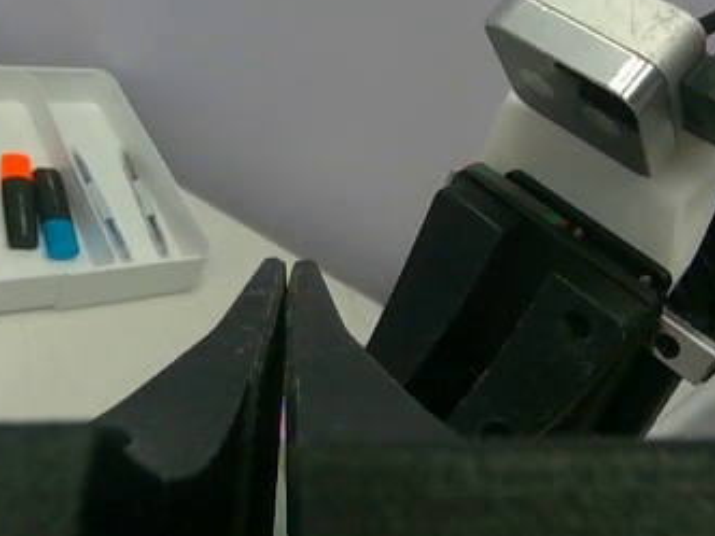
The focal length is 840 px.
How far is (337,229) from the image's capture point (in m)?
0.853

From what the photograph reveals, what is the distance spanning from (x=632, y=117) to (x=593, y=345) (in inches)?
1.98

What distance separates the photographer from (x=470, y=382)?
0.230m

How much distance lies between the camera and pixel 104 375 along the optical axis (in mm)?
634

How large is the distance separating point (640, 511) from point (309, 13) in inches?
29.49

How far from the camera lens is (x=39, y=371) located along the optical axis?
611 millimetres

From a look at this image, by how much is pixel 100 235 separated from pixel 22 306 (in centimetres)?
9.7

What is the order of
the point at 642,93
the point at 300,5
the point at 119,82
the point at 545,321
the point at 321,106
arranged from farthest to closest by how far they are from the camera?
1. the point at 119,82
2. the point at 321,106
3. the point at 300,5
4. the point at 545,321
5. the point at 642,93

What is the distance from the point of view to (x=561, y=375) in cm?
18.9

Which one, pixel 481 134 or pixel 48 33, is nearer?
pixel 481 134

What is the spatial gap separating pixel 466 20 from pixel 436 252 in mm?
541

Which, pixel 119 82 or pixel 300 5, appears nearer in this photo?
pixel 300 5

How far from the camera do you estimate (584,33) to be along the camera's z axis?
16.7cm

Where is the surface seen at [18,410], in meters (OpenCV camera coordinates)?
(-0.235, 0.098, 0.583)

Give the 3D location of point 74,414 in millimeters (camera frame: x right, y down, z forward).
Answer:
(-201, 103, 600)

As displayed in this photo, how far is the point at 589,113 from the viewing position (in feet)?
0.599

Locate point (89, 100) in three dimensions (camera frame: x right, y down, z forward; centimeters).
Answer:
(-27.7, -17.3, 84.3)

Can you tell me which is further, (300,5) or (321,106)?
(321,106)

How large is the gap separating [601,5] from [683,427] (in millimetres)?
441

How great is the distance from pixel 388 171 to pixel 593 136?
24.11 inches

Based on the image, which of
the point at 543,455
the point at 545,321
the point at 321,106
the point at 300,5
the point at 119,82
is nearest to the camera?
the point at 543,455

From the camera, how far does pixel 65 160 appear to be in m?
0.753

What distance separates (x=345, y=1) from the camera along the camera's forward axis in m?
0.725
